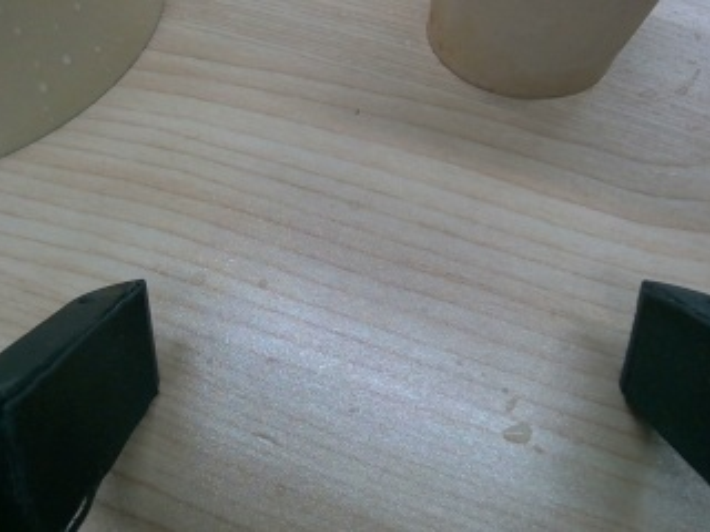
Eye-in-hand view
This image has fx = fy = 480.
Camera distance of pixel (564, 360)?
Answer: 0.101m
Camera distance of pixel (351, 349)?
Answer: 0.101m
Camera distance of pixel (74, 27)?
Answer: 0.115m
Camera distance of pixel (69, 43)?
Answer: 0.116m
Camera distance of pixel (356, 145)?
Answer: 0.124m
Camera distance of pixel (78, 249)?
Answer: 0.110m
